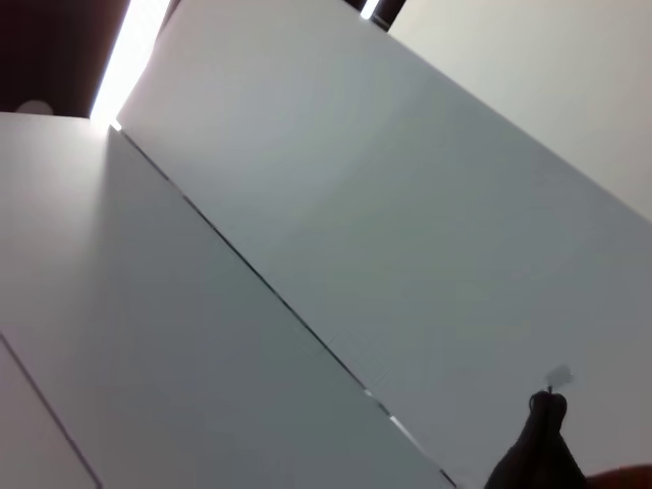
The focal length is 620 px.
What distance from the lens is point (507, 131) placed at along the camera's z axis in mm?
736

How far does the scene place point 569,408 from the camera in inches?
27.25

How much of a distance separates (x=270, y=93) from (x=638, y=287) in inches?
21.44

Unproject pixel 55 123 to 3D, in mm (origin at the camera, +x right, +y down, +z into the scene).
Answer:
(-416, -195, 988)

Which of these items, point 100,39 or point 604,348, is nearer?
point 604,348

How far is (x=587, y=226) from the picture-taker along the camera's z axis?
27.12 inches

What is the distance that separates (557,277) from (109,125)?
76.7 cm

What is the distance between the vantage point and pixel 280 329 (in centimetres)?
82.9

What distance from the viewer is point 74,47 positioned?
101.21 inches

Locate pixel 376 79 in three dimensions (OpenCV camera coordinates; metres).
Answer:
(0.075, -0.221, 0.822)

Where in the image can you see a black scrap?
(540, 453)

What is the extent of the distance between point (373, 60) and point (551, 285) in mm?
368

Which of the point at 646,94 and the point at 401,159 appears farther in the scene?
the point at 646,94

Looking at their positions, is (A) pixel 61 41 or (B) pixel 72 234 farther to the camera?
(A) pixel 61 41

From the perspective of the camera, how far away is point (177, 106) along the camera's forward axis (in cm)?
99.5

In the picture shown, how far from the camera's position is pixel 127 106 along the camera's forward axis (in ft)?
3.462

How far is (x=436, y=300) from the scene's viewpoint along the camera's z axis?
0.773m

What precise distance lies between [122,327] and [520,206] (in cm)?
47.2
